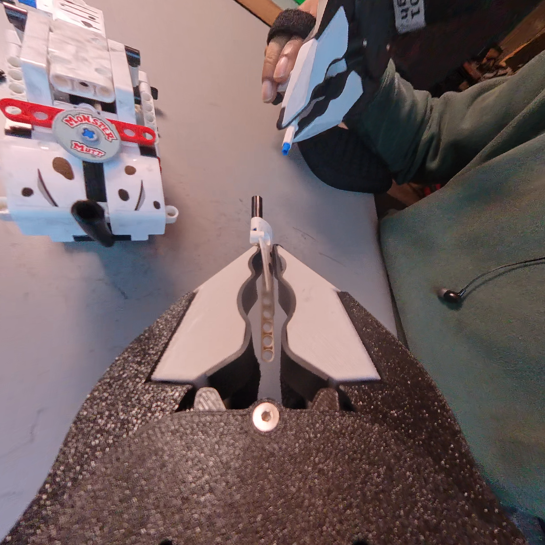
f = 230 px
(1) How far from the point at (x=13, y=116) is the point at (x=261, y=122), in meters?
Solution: ~0.282m
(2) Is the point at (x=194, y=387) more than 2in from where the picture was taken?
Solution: yes
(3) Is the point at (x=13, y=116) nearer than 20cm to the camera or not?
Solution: yes
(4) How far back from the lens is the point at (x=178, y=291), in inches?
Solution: ~6.7in
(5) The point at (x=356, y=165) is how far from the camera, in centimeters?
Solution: ~34.5cm
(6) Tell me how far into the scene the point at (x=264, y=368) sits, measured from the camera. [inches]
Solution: ~6.9in
